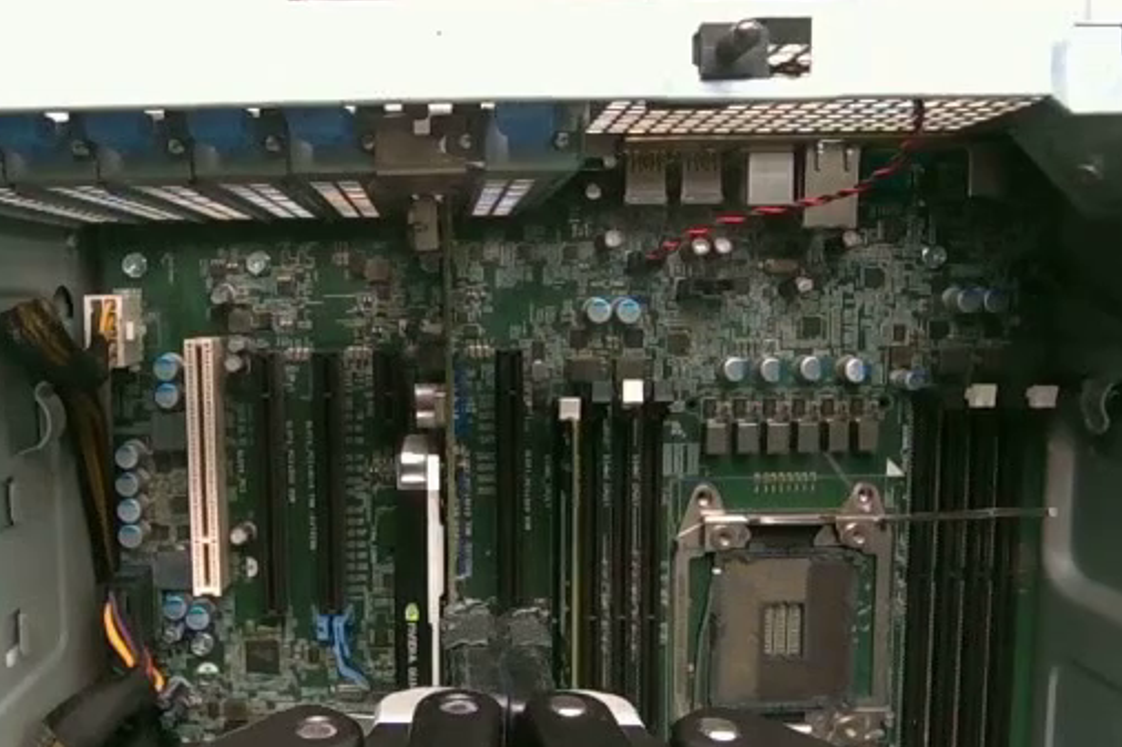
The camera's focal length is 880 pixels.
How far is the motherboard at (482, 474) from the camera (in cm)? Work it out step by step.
Actual size: about 30.2 cm
Edges: (116, 490), (1000, 453)
Size in pixels = sqrt((1000 - 116)^2 + (490 - 453)^2) = 885 px
Depth = focal length * actual size / size in pixels = 880 * 30.2 / 885 = 30.0 cm
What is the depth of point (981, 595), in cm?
30.3
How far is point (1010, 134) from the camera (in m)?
0.250
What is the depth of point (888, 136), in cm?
25.5
